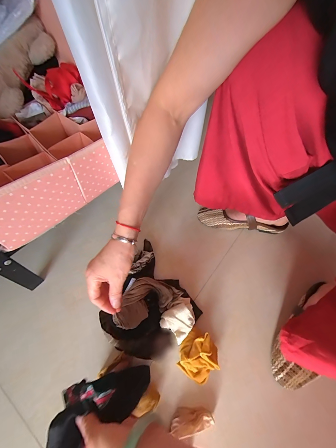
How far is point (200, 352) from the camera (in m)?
0.340
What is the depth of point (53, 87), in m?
0.376
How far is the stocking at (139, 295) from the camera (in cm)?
40.1
